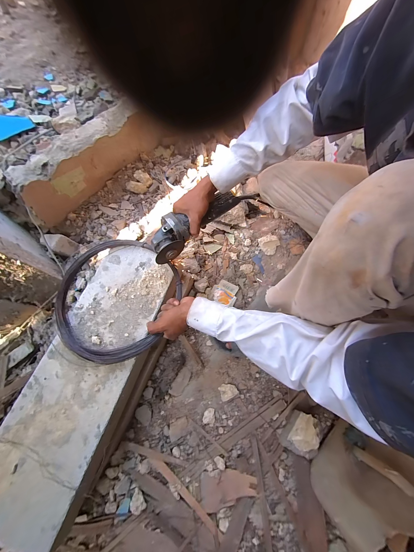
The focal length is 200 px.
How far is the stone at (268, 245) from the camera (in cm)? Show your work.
Edge pixels: (265, 235), (274, 254)
True size ≈ 7.3 cm
Size in pixels = √((274 - 265)² + (254 - 235)²) = 21 px
Distance from the camera = focal length · true size / size in pixels = 200 · 7.3 / 21 = 69.5 cm
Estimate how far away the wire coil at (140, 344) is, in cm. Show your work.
Edge pixels: (56, 297), (182, 297)
True size ≈ 30.4 cm
Size in pixels = 182 - 56 = 126 px
Distance from the camera = focal length · true size / size in pixels = 200 · 30.4 / 126 = 48.3 cm
